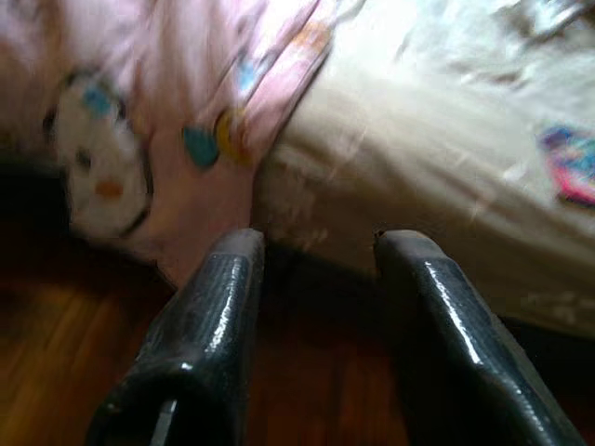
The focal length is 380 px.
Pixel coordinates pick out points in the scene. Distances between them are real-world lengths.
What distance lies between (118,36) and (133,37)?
17mm

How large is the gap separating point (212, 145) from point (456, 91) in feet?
1.438

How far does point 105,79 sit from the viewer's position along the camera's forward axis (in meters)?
0.422

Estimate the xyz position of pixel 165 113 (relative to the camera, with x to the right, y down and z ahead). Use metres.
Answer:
(-0.155, -0.125, 0.438)

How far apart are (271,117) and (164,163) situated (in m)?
0.147

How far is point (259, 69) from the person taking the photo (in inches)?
19.79

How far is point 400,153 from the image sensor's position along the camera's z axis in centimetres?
50.7

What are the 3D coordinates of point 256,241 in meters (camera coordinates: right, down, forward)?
(-0.009, 0.005, 0.085)

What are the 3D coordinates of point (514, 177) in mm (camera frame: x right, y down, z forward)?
(325, -63, 549)

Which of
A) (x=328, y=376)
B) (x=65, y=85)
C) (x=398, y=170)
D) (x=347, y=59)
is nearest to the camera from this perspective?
(x=65, y=85)

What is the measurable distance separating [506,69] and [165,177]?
69.8 cm

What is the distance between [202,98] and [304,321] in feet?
1.881

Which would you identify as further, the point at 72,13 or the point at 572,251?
the point at 572,251

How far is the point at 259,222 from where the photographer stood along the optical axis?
0.547 metres

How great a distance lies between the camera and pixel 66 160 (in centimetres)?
45.9

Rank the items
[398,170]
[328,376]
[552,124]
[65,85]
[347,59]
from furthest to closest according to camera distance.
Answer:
1. [328,376]
2. [552,124]
3. [347,59]
4. [398,170]
5. [65,85]

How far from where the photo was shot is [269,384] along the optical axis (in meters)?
0.805

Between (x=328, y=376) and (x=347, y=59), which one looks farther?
(x=328, y=376)

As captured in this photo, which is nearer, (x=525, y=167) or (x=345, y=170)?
(x=345, y=170)

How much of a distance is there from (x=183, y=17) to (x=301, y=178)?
0.905 feet

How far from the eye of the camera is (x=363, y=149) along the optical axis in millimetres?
493

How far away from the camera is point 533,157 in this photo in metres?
0.595

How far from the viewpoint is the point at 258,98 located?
0.475m
